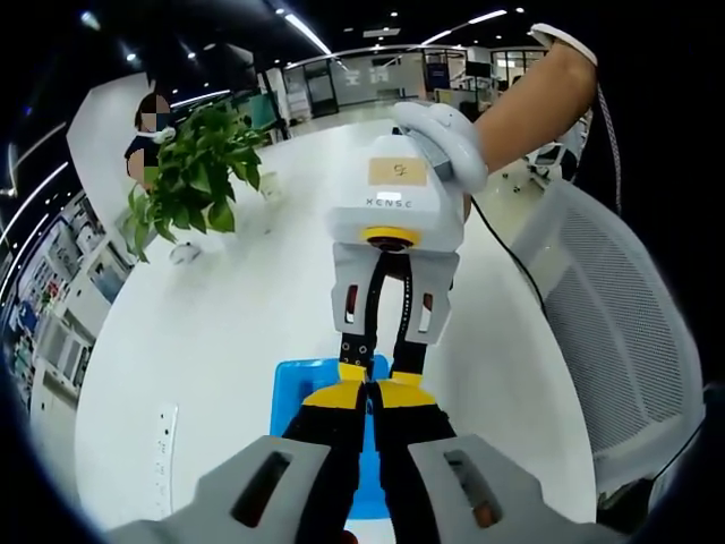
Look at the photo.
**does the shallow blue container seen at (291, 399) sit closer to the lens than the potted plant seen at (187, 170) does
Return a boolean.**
true

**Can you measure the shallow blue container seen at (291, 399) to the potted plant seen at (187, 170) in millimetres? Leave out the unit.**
427

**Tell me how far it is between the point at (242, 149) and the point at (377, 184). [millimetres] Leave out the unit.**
445

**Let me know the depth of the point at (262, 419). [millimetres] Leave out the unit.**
239

